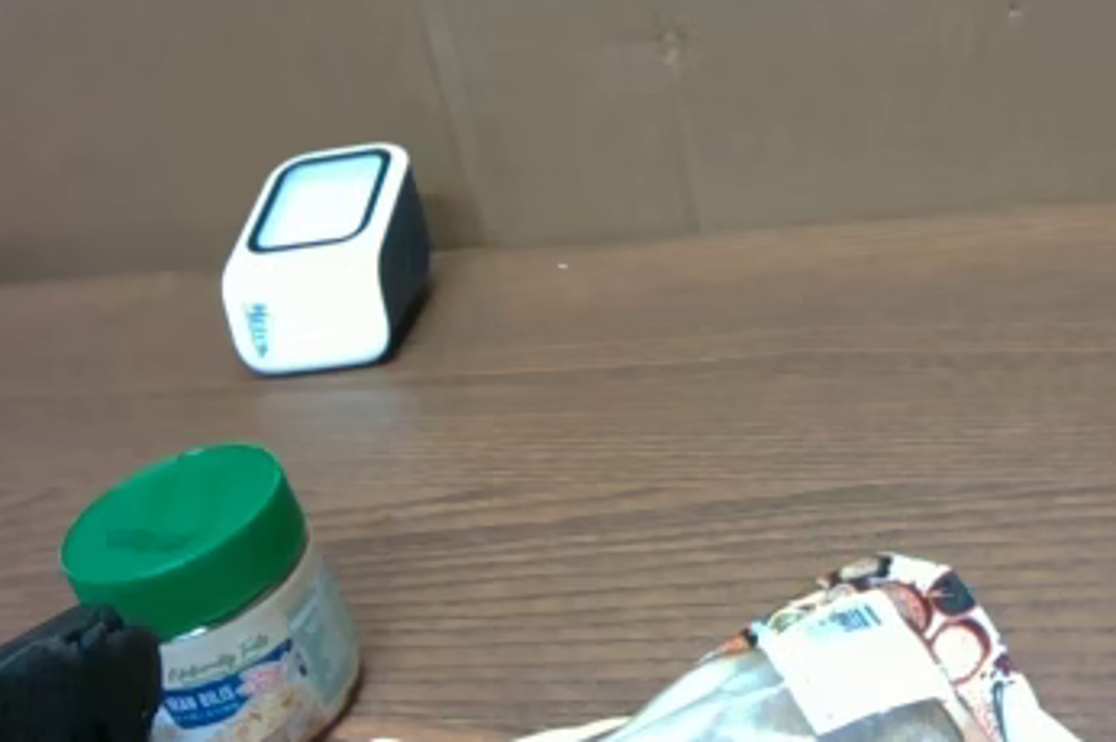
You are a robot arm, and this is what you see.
1. I'm wondering whether the white box-shaped scanner is less wide than 80 mm. True or false?
False
2. Quick check: how far is the snack bag at column 853, row 740 from the white box-shaped scanner at column 324, row 282 in mm?
Roughly 387 mm in a straight line.
3. Which would the camera see as farther away: the snack bag at column 853, row 740 or the white box-shaped scanner?
The white box-shaped scanner, by depth.
